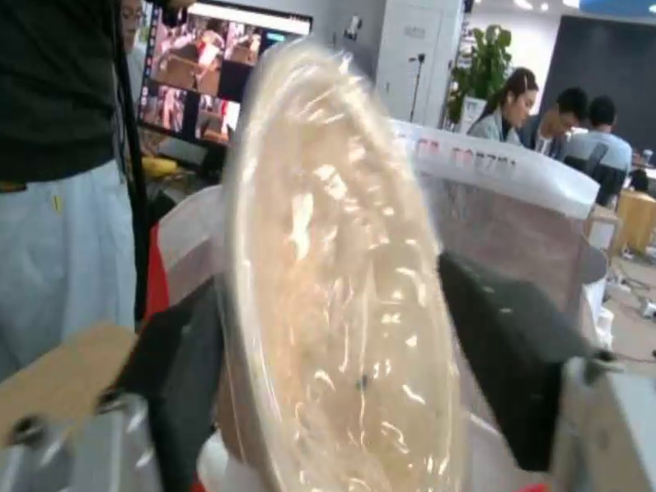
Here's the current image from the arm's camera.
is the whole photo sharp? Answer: no, parts of it are blurry
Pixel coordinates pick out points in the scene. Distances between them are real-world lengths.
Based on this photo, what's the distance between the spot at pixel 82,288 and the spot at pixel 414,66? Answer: 4.550 metres
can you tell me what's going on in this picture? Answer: a robot gripper is holding up a pale, oval item in shiny clear plastic in a busy office, with people and a screen in the background.
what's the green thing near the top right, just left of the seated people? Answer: a leafy plant
